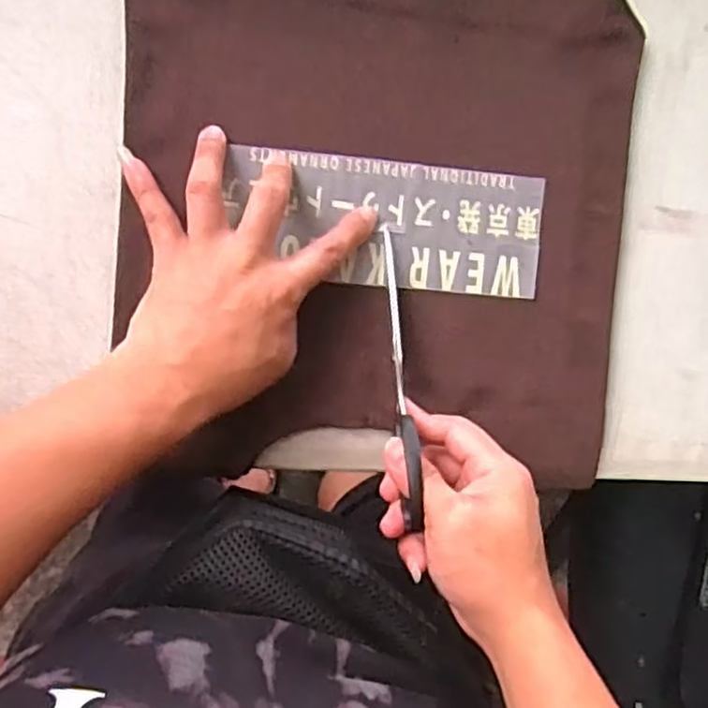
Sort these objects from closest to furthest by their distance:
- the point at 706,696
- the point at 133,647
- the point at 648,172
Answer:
the point at 133,647, the point at 648,172, the point at 706,696

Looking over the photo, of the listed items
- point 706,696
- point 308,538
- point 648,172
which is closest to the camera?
point 308,538

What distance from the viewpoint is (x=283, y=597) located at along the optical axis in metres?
0.394

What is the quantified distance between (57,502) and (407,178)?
0.905 feet

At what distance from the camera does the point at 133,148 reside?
42.6cm

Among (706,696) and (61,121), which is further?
(706,696)

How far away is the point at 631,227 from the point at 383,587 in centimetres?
27.9

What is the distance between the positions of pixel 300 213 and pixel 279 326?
0.281 feet

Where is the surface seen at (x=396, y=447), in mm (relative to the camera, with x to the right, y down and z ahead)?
(24, 52, 400)

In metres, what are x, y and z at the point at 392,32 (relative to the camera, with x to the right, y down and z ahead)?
(0.024, -0.199, 0.445)

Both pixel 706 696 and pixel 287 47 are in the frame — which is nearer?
pixel 287 47

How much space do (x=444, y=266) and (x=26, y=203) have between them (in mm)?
256

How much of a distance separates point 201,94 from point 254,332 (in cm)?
15.6

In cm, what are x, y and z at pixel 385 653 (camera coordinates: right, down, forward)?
(1.7, 16.5, 39.8)

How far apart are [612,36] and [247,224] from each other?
0.847 feet

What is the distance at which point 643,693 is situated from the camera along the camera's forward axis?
2.447ft

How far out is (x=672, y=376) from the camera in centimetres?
48.5

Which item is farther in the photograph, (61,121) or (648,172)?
(648,172)

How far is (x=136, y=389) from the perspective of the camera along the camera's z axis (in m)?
0.354

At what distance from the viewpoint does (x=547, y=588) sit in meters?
0.376

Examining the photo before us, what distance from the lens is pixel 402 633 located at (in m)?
0.411

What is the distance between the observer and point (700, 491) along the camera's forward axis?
2.436 ft

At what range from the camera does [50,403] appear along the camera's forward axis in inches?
13.50
